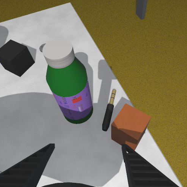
- please estimate depth for the point at (68, 149)
Use a full sentence.
- In this image, the depth of the point at (68, 149) is roughly 25.4 cm.
- Quick check: how far is the bottle at (68, 80) from the block at (129, 126)? Use a full sentence.
- Going straight from the bottle at (68, 80) to the block at (129, 126) covers 8.8 cm.
- Tell me how far into the scene the plug at (109, 112) sits, measured from the camera. Use a full sentence.
- The distance from the camera to the plug at (109, 112) is 26.8 cm.
- I'm trying to tell which is farther from the camera, the point at (57, 83) or the point at (7, 56). Use a full sentence.
- Comparing how far the point at (57, 83) and the point at (7, 56) are from the camera, the farther is the point at (7, 56).
- Which lies at the greater depth: the bottle at (68, 80) or the point at (156, 5)? Use a full sentence.
- Of the two, the bottle at (68, 80) and the point at (156, 5), the farther is the point at (156, 5).
- Which is at a greater distance from the camera, the point at (13, 159) or the block at (129, 126)? Use a full sentence.
- Between the block at (129, 126) and the point at (13, 159), the one that lies farther from the camera is the point at (13, 159).
- How far back from the lens is the point at (81, 11)? Use a full sentence.
- The image puts the point at (81, 11) at a depth of 177.1 cm.
- What's the distance to the point at (110, 61) from the camera position? Use a full sentence.
- The distance between the lens and the point at (110, 61) is 137.5 cm.
